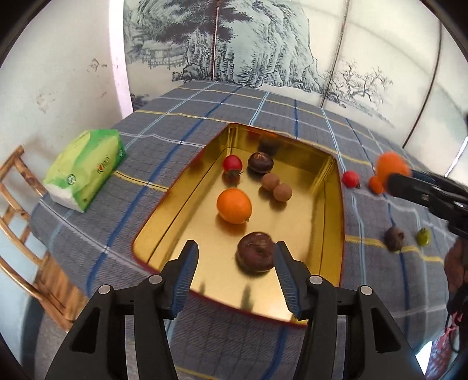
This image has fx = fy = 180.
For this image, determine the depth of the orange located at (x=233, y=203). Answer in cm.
Roughly 18.5 cm.
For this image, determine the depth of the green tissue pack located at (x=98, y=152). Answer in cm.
Roughly 19.8 cm.
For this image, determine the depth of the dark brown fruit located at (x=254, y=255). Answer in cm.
Roughly 15.8 cm.
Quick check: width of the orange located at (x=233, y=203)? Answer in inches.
It measures about 1.4 in.
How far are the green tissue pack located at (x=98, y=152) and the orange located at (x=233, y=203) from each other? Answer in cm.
Around 20.7 cm.
